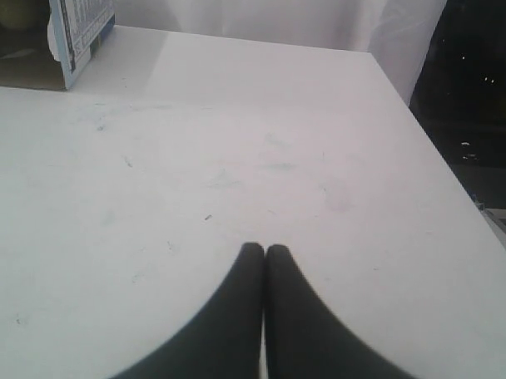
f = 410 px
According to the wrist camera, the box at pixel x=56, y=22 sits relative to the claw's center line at 5.9 cm up.
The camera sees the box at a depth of 40.6 cm.
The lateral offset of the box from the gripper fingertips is 20.1 cm left.
